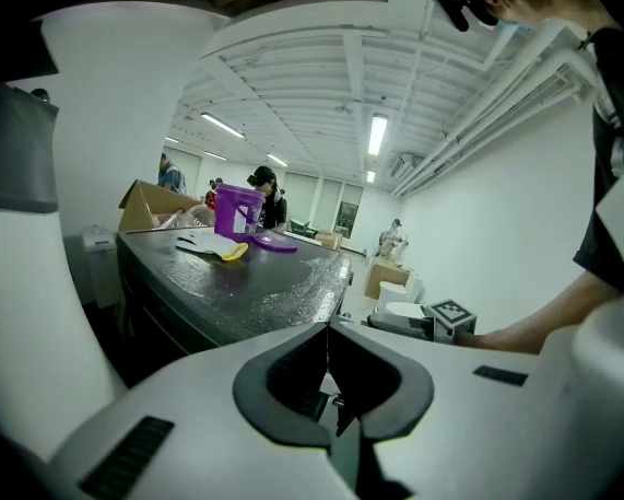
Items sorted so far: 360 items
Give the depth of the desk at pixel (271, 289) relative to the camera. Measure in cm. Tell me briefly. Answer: The desk at pixel (271, 289) sits about 29.0 cm away.
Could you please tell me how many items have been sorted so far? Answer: 360 items
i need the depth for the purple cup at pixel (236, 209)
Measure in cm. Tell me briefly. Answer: 46.8 cm.
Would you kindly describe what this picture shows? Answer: A gripper's view of a white-walled workroom, with a dark, shiny-topped table holding various items and several people around the room.
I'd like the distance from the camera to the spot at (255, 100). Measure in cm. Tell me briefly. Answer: 206.1 cm or so.
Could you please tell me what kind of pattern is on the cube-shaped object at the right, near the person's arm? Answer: It has a black-and-white pattern of blocky squares, like a printed marker.
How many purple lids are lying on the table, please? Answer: Just one
